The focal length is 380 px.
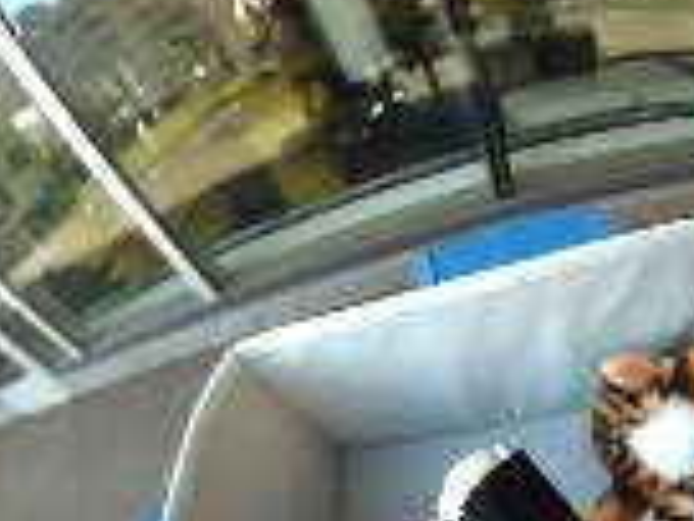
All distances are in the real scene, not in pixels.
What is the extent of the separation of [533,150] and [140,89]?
1.39m

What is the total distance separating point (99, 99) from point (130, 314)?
1.13m

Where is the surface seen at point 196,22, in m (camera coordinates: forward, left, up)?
(1.126, 0.464, 0.770)

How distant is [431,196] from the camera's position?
4.999ft

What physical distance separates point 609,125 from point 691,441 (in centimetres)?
149.3

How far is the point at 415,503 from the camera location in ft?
0.75

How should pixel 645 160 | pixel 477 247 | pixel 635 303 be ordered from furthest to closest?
pixel 645 160
pixel 477 247
pixel 635 303

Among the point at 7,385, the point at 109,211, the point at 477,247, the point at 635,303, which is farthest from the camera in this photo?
the point at 7,385

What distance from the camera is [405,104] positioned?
130.3cm

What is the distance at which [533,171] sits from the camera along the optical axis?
1316mm

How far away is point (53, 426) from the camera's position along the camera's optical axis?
6.885ft

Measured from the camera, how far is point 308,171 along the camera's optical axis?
1.48 meters

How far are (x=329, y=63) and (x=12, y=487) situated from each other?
3071 millimetres

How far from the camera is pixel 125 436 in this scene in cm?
168.2

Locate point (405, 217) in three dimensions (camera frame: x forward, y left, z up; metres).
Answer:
(1.500, -0.221, 0.170)

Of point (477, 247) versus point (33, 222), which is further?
point (33, 222)

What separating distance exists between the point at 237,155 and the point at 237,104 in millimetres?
194

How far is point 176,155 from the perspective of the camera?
141.9 centimetres

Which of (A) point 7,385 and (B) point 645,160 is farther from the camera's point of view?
(A) point 7,385

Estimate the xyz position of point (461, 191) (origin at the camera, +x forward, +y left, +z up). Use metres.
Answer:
(1.481, -0.432, 0.274)

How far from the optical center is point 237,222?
1.62 m

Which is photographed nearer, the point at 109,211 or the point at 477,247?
the point at 477,247

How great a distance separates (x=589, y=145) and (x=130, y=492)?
7.683 feet
